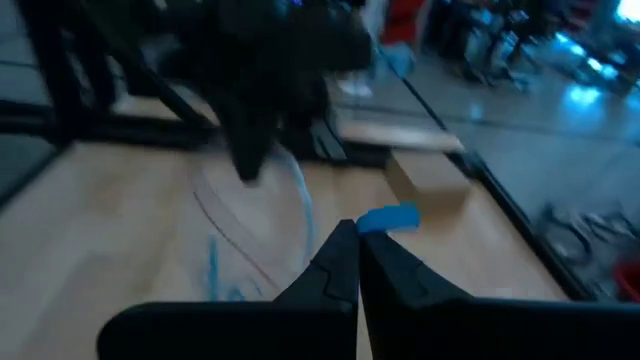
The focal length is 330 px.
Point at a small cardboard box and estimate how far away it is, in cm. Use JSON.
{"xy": [427, 181], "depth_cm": 51.1}
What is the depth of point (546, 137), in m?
3.052
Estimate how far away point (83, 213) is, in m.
0.409
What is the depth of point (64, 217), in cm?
39.8
